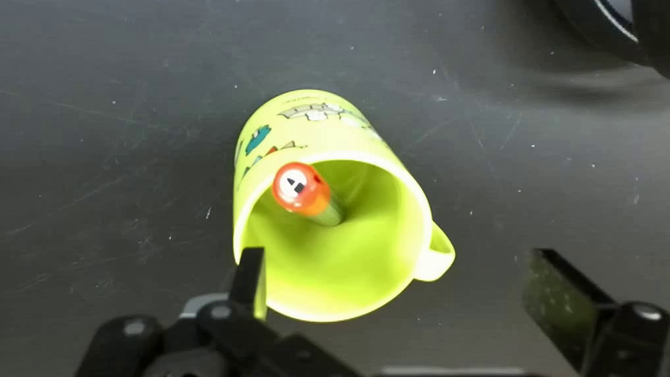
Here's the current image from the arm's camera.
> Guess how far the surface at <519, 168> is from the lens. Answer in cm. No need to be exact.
32 centimetres
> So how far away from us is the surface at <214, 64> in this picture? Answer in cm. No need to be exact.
26 centimetres
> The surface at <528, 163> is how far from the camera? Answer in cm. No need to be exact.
32 centimetres
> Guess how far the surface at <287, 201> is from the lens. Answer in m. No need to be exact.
0.17 metres
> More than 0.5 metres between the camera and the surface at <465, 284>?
Nope
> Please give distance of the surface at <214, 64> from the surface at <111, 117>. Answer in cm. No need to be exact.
6 centimetres
